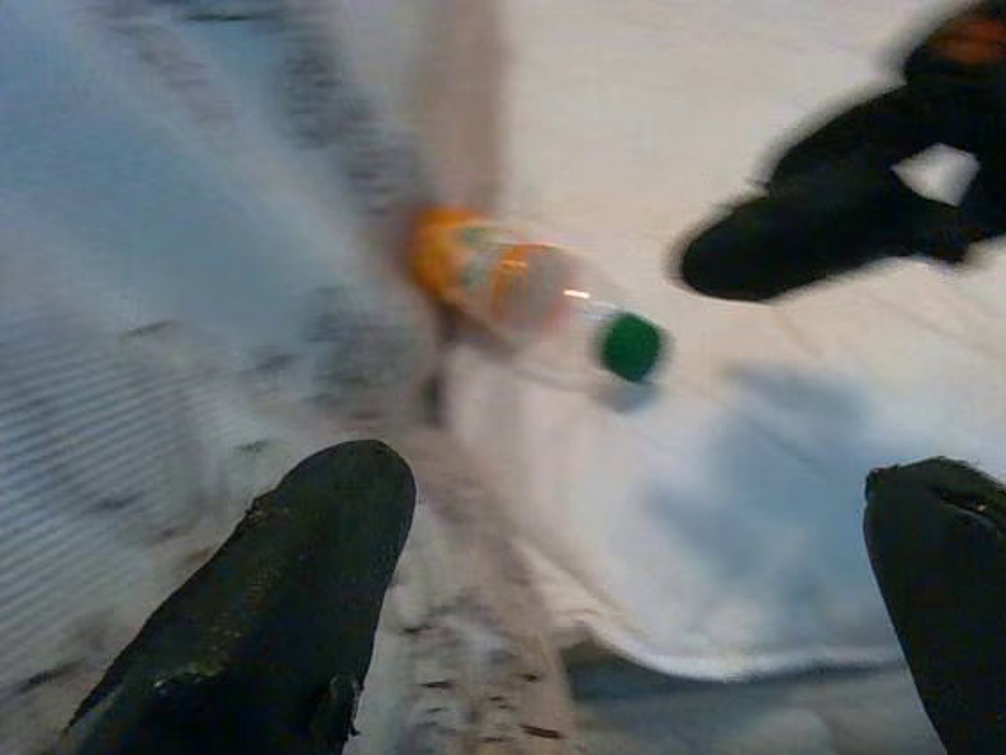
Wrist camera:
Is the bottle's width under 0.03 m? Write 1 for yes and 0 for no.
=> 0
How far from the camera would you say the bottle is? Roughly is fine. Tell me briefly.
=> It's about 0.36 m away.
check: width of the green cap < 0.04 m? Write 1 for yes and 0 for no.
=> 1
